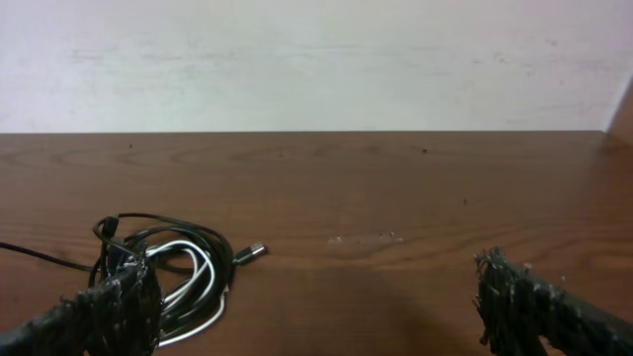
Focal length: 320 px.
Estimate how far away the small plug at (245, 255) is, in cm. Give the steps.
Physical size ≈ 3.4 cm
Edges: (233, 263), (263, 246)
Apparent size = √((263 − 233)² + (263 − 246)²) = 34 px
Distance = focal length × physical size / apparent size = 320 × 3.4 / 34 = 32.0 cm
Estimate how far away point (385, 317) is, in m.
0.273
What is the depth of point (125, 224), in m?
0.389
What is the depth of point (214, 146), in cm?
56.5
